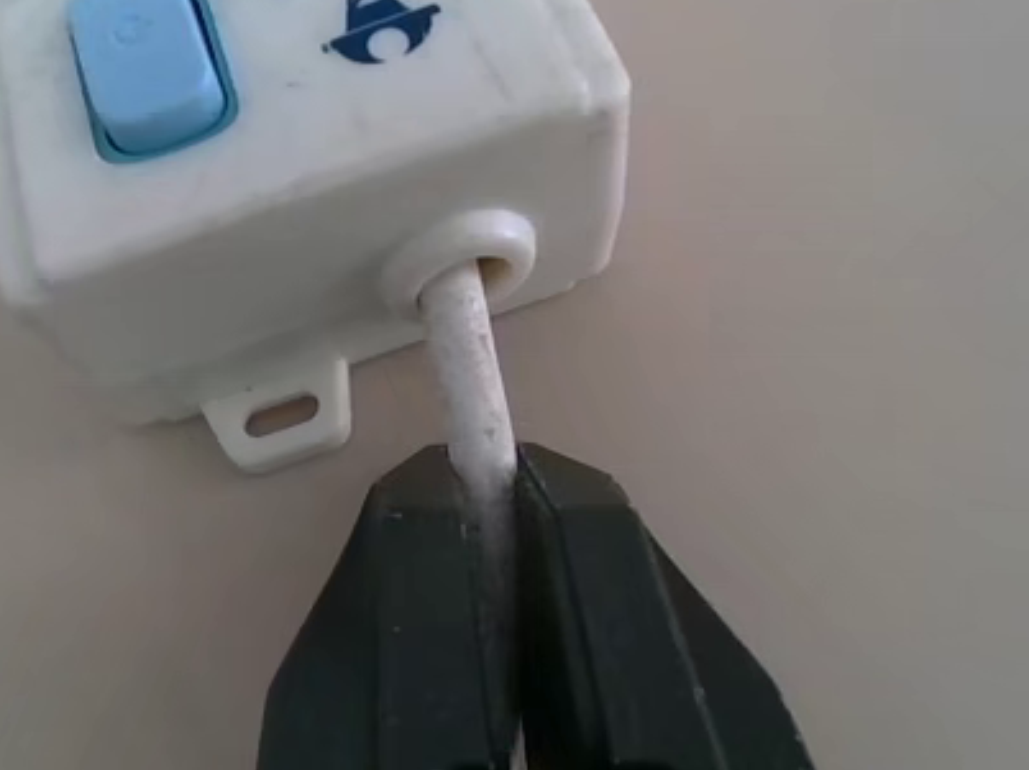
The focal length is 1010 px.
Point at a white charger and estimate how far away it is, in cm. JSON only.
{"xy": [293, 70], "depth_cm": 9.4}
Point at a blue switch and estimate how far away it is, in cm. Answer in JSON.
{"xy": [157, 83], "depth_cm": 8.9}
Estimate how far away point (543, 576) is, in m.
0.073
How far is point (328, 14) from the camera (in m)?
0.095
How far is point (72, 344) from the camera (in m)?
0.096
